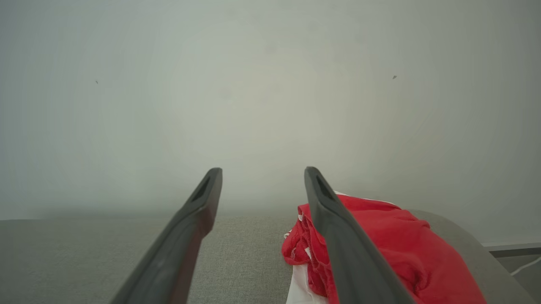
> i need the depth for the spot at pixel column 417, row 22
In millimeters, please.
Approximately 306 mm.
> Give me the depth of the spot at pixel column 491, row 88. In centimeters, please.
Approximately 34.3 cm.
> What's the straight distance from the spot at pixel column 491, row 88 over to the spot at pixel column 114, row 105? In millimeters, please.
Approximately 700 mm.
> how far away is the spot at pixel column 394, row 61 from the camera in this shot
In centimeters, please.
Approximately 34.1 cm.
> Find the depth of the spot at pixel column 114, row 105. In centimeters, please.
Approximately 41.0 cm.
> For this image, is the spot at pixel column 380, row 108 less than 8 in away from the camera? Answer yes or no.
No.
